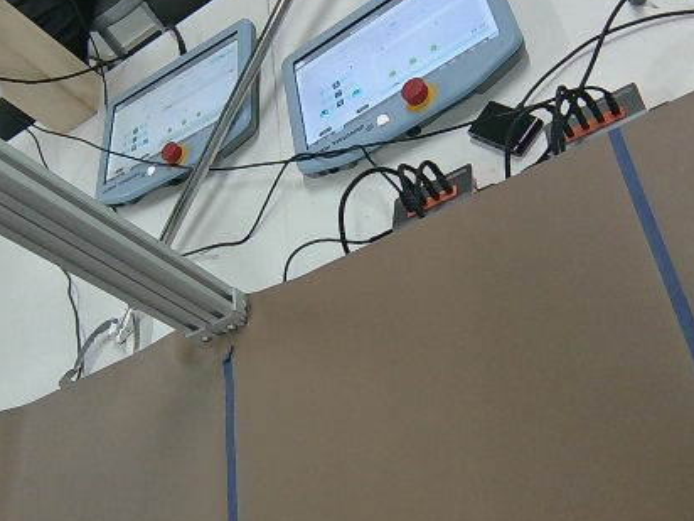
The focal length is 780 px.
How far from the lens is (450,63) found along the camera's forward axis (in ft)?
2.858

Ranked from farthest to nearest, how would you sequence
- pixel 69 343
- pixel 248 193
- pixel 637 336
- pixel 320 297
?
pixel 69 343 > pixel 248 193 > pixel 320 297 > pixel 637 336

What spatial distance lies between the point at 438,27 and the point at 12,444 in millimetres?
682

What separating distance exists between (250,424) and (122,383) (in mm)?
196

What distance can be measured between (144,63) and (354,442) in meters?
0.901

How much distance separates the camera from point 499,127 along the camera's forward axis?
0.815 meters

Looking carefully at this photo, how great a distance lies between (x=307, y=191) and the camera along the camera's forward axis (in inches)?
37.66

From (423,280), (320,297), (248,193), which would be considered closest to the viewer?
(423,280)

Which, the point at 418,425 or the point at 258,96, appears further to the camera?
the point at 258,96

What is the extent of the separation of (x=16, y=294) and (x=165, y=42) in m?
0.475

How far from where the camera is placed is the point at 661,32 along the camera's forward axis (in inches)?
30.25

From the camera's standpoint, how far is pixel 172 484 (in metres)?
0.721

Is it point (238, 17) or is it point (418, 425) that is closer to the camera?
point (418, 425)

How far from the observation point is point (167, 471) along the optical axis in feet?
2.399

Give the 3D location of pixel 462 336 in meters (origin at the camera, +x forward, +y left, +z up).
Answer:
(0.619, -0.092, -0.061)

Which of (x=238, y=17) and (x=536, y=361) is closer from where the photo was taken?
(x=536, y=361)

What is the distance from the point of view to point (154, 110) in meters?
1.188

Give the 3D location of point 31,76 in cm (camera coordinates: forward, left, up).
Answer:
(127.6, 51.3, 29.8)

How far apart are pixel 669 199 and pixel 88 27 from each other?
137.9cm

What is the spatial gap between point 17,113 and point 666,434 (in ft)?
4.613

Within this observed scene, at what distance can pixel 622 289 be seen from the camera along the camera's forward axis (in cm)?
56.2

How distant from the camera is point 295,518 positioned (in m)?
0.629

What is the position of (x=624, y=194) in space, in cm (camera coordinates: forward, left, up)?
(59.5, -21.1, 5.0)
